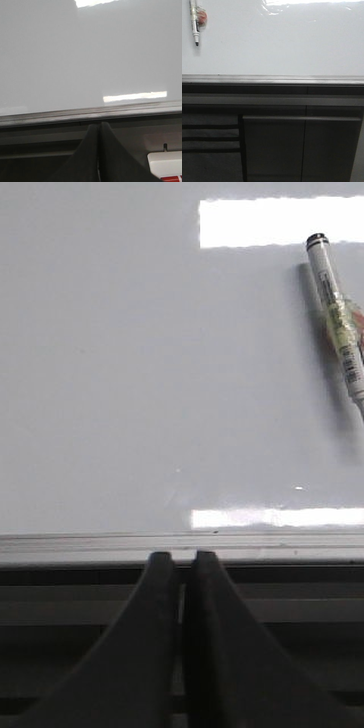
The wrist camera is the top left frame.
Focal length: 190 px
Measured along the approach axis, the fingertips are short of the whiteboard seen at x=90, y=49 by 223 mm.
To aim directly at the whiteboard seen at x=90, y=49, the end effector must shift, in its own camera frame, up.
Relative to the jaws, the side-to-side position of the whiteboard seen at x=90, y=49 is 12 mm left.
